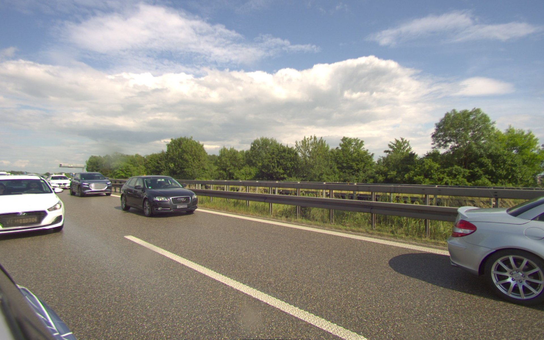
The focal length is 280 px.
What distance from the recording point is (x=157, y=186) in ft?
38.7

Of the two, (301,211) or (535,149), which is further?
(535,149)

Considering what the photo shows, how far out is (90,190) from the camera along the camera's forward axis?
1874 cm

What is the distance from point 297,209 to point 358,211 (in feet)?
9.16

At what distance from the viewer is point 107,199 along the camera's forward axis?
17.2m

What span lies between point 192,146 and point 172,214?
5934 centimetres

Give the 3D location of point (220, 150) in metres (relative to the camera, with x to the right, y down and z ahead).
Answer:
(-9.26, -3.47, 55.12)

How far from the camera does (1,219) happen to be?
615cm

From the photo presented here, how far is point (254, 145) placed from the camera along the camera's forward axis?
5381cm

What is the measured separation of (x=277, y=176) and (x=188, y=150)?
31.4 m

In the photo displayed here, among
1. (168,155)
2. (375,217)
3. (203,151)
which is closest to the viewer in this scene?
(375,217)

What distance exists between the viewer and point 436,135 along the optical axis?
31169 mm

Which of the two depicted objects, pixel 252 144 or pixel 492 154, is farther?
pixel 252 144

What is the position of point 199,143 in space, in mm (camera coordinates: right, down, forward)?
(-16410, -5963, 68113)

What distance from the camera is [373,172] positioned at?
4129 cm

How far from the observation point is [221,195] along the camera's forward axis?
12157mm

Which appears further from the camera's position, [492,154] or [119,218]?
[492,154]

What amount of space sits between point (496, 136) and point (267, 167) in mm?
27614

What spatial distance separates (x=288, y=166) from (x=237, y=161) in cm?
1408

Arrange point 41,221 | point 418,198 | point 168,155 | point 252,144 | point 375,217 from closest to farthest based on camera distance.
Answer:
point 41,221
point 375,217
point 418,198
point 252,144
point 168,155

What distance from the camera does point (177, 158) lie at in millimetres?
75752

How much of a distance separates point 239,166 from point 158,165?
103 ft

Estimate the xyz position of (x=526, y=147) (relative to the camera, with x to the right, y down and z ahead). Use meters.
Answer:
(29.08, -2.40, 31.85)
